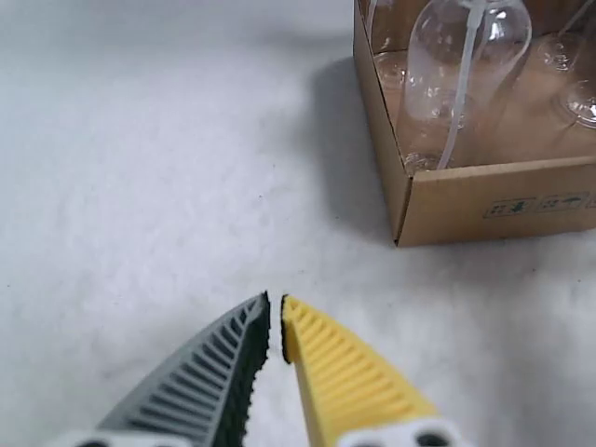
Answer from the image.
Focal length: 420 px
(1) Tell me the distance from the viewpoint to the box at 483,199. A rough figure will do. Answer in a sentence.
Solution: Measured from the camera, the box at 483,199 is 178 millimetres away.
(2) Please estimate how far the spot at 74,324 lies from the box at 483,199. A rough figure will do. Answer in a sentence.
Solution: The estimated distance from the box at 483,199 to the spot at 74,324 is 197 millimetres.
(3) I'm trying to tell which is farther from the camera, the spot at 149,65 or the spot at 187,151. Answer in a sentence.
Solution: Looking at the spot at 149,65 and the spot at 187,151, the one further back is the spot at 149,65.
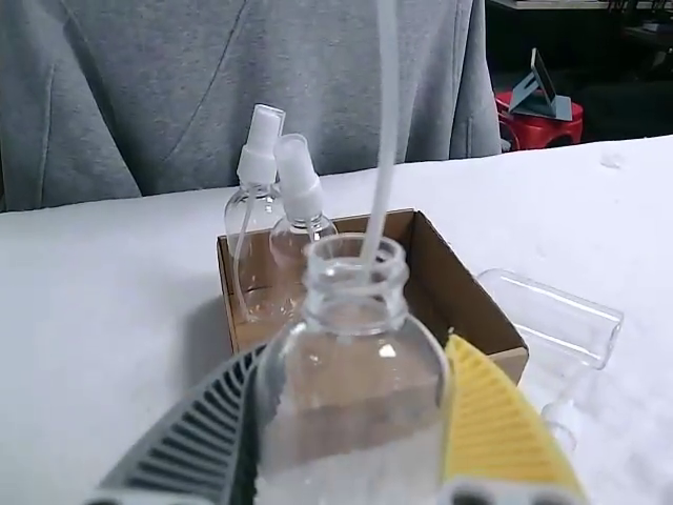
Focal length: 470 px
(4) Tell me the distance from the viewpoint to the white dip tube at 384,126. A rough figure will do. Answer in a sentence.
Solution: Measured from the camera, the white dip tube at 384,126 is 519 millimetres away.
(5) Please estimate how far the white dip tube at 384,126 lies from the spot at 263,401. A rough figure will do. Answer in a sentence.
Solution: The estimated distance from the spot at 263,401 to the white dip tube at 384,126 is 438 millimetres.
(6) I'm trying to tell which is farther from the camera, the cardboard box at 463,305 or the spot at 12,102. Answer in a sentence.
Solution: Looking at the cardboard box at 463,305 and the spot at 12,102, the one further back is the spot at 12,102.
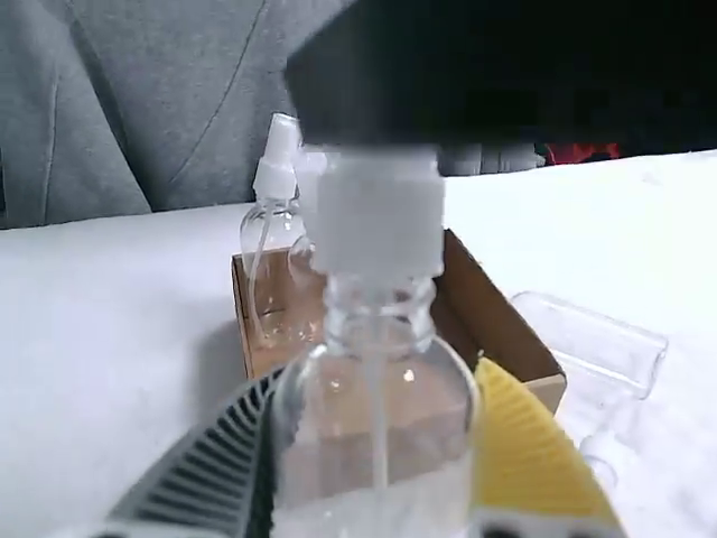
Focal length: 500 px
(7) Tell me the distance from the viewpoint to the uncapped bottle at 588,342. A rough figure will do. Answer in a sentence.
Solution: Measured from the camera, the uncapped bottle at 588,342 is 347 millimetres away.
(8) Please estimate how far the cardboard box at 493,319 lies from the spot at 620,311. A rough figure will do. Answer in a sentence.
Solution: The estimated distance from the spot at 620,311 to the cardboard box at 493,319 is 111 millimetres.
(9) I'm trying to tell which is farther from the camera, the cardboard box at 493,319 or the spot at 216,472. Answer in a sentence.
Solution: Looking at the cardboard box at 493,319 and the spot at 216,472, the one further back is the cardboard box at 493,319.
